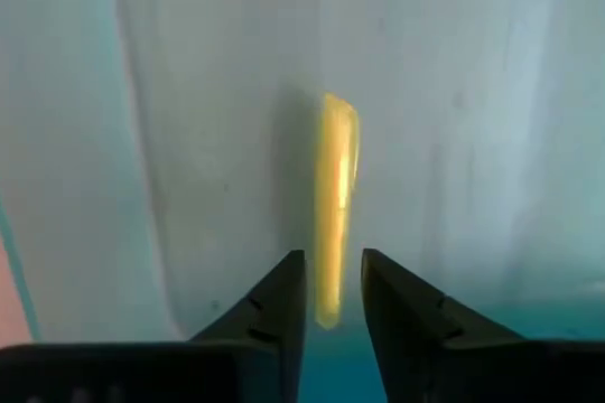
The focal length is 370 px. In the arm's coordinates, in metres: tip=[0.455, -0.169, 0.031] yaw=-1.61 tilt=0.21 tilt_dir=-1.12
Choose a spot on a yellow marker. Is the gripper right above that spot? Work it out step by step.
Yellow marker: pixel (335, 202)
Going straight down, the gripper lands at: (318, 231)
Gap right in the picture ≈ 0.006 m
Gap up in the picture ≈ 0.011 m
Picture right, in the arm's axes = (cos(yaw), sin(yaw)) = (cos(-1.61), sin(-1.61)) = (-0.039, -0.999)
Picture up, in the arm's axes = (-sin(yaw), cos(yaw)) = (0.999, -0.039)
Move = gap right × picture right + gap up × picture up = 0.006 × (-0.039, -0.999) + 0.011 × (0.999, -0.039) = (0.011, -0.006) m
Target = tip + move = (0.455, -0.169) + (0.011, -0.006) = (0.466, -0.175) m
Distance to move = √(0.011² + (-0.006)²) = 0.013 m
Lined up (within 0.02 m)? 0.013 < 0.02, so yes
